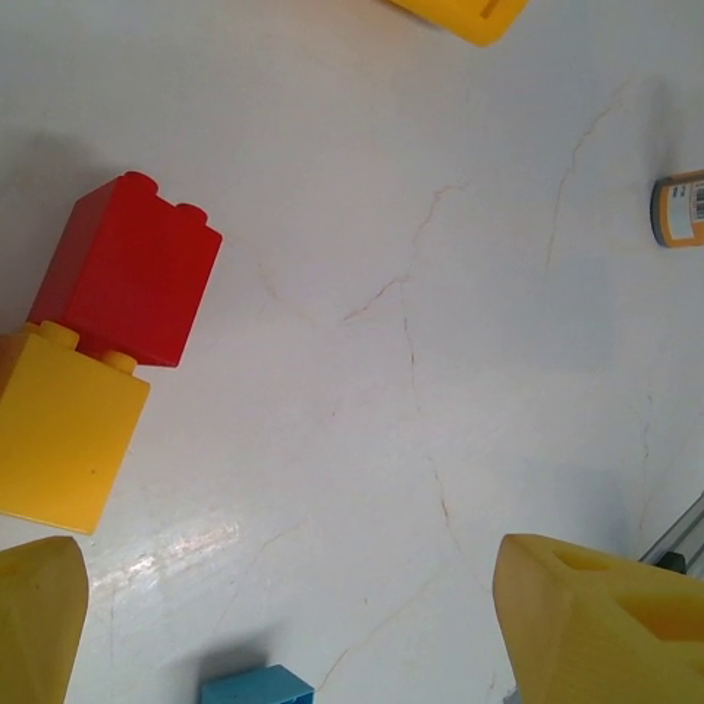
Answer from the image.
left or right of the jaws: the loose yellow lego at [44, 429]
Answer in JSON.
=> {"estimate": "left"}
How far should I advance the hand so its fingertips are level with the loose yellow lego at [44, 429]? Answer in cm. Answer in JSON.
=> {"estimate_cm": 3.8}
